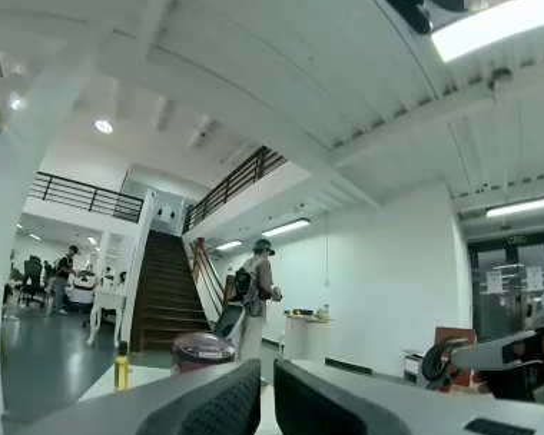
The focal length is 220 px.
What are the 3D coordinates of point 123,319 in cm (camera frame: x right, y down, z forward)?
(-197.8, 128.7, 229.4)

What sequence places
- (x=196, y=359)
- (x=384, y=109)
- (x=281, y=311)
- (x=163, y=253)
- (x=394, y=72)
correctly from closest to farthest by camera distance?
(x=196, y=359) → (x=394, y=72) → (x=384, y=109) → (x=281, y=311) → (x=163, y=253)

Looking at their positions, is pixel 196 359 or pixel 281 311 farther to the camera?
pixel 281 311

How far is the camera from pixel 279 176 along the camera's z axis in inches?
120.15

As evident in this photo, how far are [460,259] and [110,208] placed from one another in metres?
8.506

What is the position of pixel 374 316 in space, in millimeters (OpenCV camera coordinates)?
(1427, 1326, 2598)

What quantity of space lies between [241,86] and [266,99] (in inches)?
9.98

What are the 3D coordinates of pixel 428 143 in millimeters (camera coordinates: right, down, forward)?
(1667, -850, 2044)

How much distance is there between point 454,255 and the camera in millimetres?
2094

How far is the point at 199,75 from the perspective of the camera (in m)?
1.609

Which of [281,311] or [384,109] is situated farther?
[281,311]

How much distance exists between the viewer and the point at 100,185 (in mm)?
5960

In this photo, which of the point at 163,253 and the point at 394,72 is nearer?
the point at 394,72

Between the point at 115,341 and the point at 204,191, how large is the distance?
6560 millimetres

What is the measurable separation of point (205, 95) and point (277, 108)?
663 millimetres

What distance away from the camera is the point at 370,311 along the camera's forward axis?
8.780 ft

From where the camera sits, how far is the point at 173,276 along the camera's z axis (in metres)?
4.448

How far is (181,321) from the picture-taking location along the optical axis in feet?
10.554

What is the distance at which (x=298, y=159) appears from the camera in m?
2.286

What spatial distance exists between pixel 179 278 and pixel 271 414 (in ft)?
14.732

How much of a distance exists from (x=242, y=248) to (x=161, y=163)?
4429mm

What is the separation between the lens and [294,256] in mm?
4211

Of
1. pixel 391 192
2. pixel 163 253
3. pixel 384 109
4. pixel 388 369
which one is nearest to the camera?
pixel 384 109
